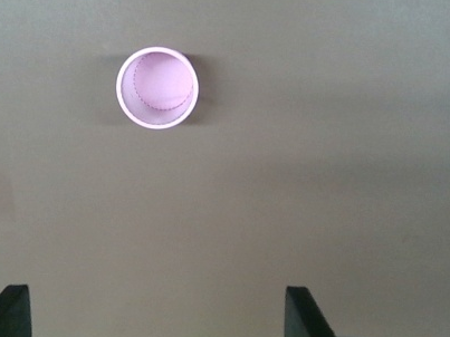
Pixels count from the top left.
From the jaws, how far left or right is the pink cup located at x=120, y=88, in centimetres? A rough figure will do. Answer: Left: 6 cm
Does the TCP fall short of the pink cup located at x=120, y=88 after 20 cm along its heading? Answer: Yes
